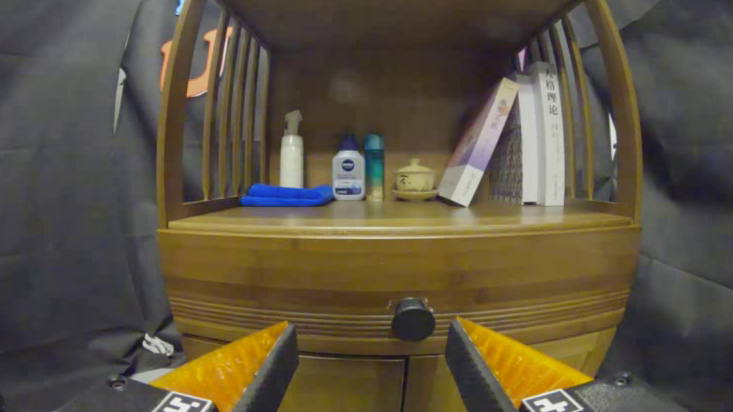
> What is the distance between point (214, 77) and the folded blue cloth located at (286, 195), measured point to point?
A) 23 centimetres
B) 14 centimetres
A
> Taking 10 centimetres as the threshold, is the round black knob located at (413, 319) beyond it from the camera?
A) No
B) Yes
B
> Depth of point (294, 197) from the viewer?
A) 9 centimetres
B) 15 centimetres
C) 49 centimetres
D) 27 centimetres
C
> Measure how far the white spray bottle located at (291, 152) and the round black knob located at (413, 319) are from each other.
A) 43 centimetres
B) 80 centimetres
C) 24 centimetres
A
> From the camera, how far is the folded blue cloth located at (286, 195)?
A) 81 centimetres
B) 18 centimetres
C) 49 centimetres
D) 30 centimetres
C
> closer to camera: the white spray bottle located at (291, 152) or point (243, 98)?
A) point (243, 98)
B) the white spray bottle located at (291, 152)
A
